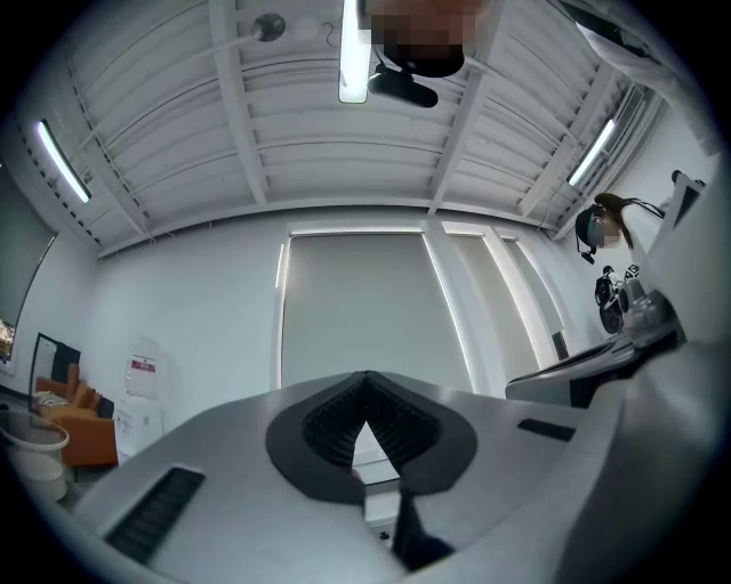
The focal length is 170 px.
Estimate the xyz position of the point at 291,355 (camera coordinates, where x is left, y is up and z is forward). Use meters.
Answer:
(0.554, -0.499, 1.217)

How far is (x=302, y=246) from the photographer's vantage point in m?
1.72

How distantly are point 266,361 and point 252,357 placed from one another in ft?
0.35

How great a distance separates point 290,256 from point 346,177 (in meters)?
1.00

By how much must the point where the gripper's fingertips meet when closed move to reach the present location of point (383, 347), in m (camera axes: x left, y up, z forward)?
(-0.142, -0.399, 1.208)

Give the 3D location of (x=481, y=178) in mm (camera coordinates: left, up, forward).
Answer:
(-1452, 1392, 1670)

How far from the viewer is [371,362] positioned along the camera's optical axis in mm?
1256

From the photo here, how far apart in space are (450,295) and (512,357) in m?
0.92

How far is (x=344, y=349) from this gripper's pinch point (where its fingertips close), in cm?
124.8

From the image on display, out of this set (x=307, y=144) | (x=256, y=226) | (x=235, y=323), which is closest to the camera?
(x=235, y=323)

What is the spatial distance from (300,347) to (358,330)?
47.0 centimetres

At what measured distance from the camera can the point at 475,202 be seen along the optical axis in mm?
1918

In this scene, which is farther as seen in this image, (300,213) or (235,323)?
(300,213)

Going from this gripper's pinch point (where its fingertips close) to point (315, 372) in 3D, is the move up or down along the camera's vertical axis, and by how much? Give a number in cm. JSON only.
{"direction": "down", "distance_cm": 55.6}

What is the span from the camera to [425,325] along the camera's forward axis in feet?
4.71

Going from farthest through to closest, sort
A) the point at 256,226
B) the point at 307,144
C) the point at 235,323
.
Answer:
the point at 256,226 → the point at 307,144 → the point at 235,323

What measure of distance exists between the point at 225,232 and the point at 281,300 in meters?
1.10

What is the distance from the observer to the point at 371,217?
5.889 feet

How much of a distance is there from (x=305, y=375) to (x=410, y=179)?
216.5 cm

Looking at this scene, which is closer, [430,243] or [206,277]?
[206,277]

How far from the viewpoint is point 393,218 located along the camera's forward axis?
1824mm

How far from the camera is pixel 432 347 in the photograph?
4.427ft

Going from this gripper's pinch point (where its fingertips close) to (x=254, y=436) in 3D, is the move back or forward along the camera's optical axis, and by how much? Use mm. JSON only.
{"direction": "back", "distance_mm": 55}

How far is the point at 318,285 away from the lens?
152.2cm

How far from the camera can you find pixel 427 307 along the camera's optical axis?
1.52m

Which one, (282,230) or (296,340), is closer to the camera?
(296,340)

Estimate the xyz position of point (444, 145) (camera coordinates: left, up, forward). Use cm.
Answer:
(-82.6, 149.0, 135.9)
